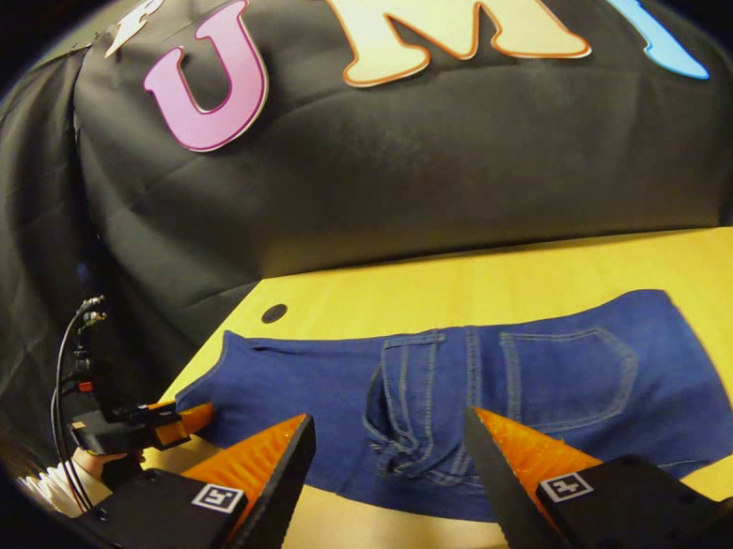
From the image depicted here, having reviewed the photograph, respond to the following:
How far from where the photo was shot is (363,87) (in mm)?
363

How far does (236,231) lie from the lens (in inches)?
23.69

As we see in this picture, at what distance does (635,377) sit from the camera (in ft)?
0.542

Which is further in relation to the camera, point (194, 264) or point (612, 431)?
point (194, 264)

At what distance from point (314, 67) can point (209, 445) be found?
62.3cm

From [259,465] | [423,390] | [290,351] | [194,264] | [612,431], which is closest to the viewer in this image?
[259,465]

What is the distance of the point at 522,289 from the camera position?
15.16 inches

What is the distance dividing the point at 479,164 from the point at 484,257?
181 mm

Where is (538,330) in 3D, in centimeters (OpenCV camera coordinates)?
(17.5, 6.4, 26.8)

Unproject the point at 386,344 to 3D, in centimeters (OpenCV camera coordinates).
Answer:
(2.1, 8.3, 30.5)

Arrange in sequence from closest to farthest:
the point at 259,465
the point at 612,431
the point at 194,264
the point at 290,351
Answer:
the point at 259,465
the point at 612,431
the point at 290,351
the point at 194,264

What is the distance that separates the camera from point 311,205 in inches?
20.49

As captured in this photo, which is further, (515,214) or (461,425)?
(515,214)

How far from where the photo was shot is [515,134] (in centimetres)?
34.8

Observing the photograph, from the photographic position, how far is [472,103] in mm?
339

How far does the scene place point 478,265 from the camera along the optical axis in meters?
0.473

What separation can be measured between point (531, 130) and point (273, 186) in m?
0.437

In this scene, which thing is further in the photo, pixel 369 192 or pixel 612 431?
pixel 369 192

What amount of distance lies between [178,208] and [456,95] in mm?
631

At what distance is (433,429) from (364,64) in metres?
0.514

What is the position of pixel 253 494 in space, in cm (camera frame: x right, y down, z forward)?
(-3.9, 7.8, 6.6)

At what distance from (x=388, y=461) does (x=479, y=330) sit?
0.169m

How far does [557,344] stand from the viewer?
24.3cm
